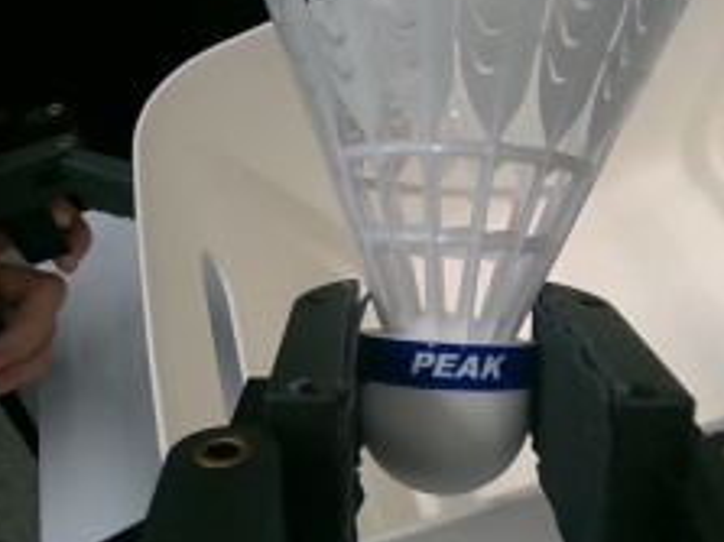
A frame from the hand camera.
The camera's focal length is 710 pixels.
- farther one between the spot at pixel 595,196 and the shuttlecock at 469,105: The spot at pixel 595,196.
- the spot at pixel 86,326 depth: 392 mm.
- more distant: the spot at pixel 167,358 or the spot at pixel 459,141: The spot at pixel 167,358.
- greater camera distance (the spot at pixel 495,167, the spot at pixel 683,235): The spot at pixel 683,235.
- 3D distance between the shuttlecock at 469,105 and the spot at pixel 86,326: 363 mm.
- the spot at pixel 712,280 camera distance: 305 mm.
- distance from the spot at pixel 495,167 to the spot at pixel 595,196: 293 mm.
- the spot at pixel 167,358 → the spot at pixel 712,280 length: 238 mm.
